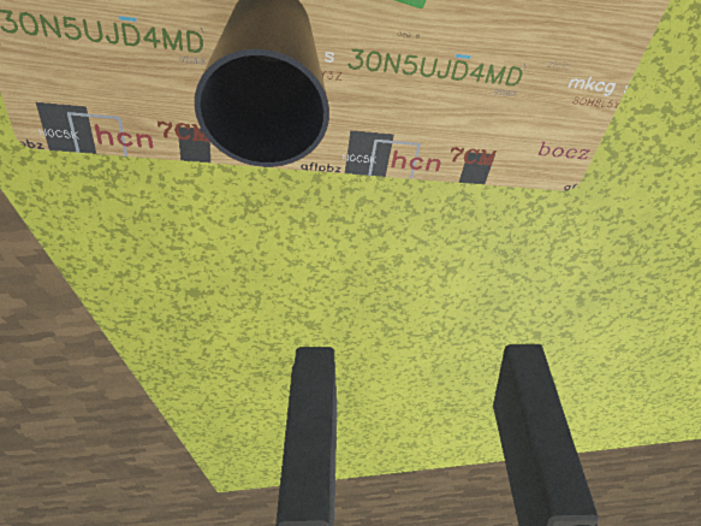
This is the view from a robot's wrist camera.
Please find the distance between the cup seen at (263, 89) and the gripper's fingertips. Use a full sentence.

The Euclidean distance from the gripper fingertips to the cup seen at (263, 89) is 30.6 centimeters.

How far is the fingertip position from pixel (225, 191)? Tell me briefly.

Right now, pixel (225, 191) is 39.1 centimeters from the gripper tips.

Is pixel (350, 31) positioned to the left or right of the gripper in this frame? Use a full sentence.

With the gripper as reference, pixel (350, 31) sits to the left.

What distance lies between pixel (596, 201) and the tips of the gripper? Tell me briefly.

Distance from the fingertips to pixel (596, 201): 43.9 centimeters.

